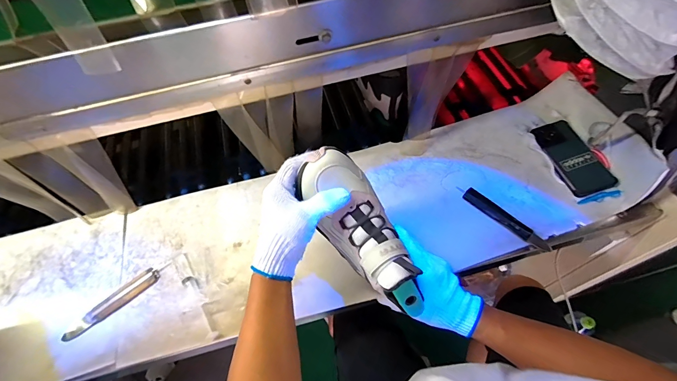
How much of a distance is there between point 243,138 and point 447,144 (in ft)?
1.365

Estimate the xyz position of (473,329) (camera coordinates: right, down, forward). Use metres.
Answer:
(0.199, 0.204, 0.488)

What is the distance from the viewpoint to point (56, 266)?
62.4 centimetres

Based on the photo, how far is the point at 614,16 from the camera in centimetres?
40.4

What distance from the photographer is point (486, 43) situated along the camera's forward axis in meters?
0.563

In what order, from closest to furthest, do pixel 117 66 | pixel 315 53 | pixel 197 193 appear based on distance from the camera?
pixel 117 66
pixel 315 53
pixel 197 193

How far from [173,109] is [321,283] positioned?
0.371 metres

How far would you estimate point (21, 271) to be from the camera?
0.624 m

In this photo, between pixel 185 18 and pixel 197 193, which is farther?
pixel 197 193

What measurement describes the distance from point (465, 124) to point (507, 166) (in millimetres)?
125

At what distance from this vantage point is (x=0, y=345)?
22.33 inches

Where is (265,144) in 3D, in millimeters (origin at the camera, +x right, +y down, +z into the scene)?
(-138, -86, 627)

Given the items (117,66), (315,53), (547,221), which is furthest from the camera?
(547,221)

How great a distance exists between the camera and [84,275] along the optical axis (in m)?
0.611

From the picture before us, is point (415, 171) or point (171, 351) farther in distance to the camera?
point (415, 171)

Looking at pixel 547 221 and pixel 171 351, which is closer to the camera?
pixel 171 351

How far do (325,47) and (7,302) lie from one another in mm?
717

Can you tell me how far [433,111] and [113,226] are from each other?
67.7 centimetres

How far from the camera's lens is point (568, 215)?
1.988 feet

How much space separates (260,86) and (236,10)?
108mm

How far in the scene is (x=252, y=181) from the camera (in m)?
0.691

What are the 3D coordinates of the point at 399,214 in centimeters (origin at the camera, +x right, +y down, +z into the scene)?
(11.7, 4.7, 63.9)

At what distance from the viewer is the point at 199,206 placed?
664mm
